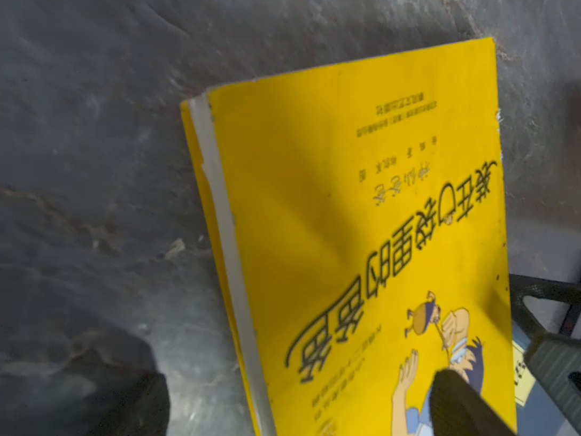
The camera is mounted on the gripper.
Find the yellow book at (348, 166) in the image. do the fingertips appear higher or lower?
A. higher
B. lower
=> B
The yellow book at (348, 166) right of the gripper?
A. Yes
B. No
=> A
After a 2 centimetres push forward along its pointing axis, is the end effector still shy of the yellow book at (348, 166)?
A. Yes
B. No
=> A
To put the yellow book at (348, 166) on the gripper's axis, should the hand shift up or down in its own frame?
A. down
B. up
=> B
